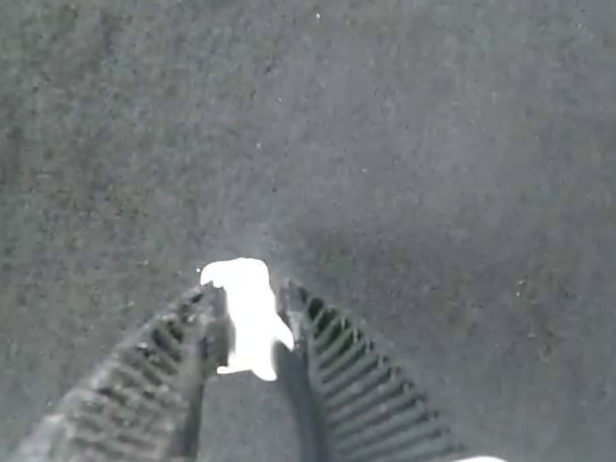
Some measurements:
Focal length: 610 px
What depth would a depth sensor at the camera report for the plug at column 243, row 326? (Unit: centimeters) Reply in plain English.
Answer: 12.5 centimetres.
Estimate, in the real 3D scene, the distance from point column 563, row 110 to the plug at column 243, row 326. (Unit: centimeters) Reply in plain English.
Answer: Estimated: 12.1 centimetres.
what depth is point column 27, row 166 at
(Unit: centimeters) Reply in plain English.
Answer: The depth is 16.4 centimetres.
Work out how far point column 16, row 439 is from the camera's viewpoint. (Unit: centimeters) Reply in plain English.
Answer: It's roughly 16.3 centimetres from the lens.
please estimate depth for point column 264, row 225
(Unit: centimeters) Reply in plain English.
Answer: Roughly 17.2 centimetres.
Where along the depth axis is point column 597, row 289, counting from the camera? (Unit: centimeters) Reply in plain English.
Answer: Maybe 18.5 centimetres.
